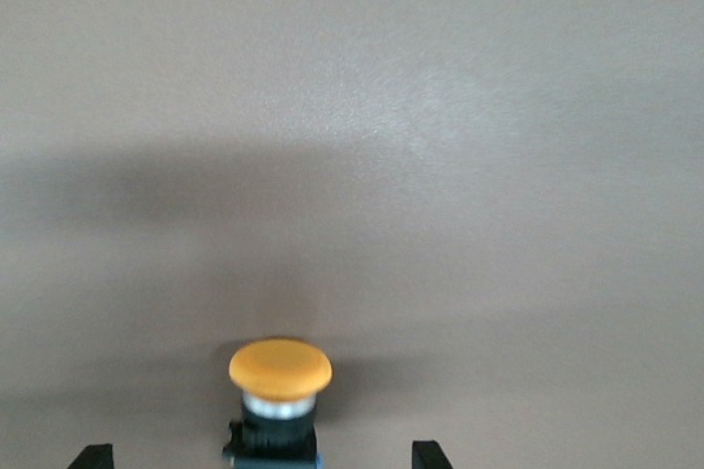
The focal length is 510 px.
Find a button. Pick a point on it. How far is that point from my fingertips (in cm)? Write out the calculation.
Where the fingertips would meet: pixel (263, 451), depth: about 16.4 cm
Button: pixel (275, 456), depth: about 20.1 cm
Ahead = object depth - fingertip depth = 20.1 - 16.4 = 3.7 cm
Right of the fingertips: about 0.3 cm
Down from the fingertips: about 1.6 cm
Total distance = sqrt(ahead^2 + right^2 + down^2) = sqrt(3.7^2 + 0.3^2 + 1.6^2) = 4.0 cm
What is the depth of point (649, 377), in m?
0.22
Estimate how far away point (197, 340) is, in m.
0.22
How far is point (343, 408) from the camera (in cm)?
22.4
